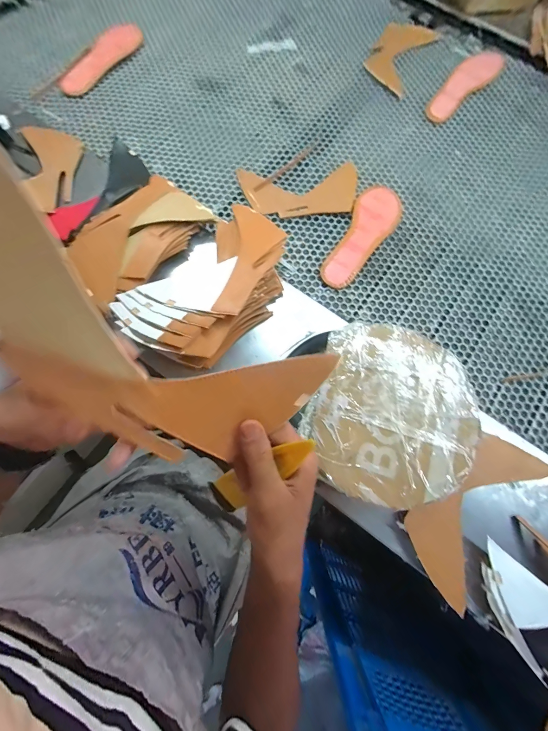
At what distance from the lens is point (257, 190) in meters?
0.59

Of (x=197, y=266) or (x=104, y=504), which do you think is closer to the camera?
(x=104, y=504)

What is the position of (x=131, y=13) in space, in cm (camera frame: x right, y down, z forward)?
(-35.7, -88.1, 76.3)

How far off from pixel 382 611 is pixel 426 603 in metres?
0.11

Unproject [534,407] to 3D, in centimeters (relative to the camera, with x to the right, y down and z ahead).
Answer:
(42.1, 6.9, 49.2)

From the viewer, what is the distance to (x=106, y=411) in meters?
0.21

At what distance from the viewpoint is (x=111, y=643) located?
0.739 feet

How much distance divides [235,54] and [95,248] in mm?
613

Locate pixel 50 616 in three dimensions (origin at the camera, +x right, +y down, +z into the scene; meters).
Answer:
(-0.155, 0.174, 0.211)

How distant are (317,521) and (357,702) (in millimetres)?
746

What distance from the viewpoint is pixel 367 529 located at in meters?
0.41

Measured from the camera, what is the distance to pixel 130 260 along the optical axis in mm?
472

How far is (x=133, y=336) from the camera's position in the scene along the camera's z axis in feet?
1.41

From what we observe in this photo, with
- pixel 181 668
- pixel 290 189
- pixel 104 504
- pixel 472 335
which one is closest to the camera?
pixel 181 668

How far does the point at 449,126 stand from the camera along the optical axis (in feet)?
2.19

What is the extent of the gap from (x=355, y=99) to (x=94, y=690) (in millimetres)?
1010

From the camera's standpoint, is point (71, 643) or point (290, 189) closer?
point (71, 643)

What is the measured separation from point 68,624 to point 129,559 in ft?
0.39

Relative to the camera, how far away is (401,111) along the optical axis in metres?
0.69

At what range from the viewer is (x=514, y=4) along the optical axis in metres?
0.72

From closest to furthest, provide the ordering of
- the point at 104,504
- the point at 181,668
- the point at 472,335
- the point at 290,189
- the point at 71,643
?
1. the point at 71,643
2. the point at 181,668
3. the point at 104,504
4. the point at 472,335
5. the point at 290,189

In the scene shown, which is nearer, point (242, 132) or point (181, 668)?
point (181, 668)

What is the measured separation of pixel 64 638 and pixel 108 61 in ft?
3.27
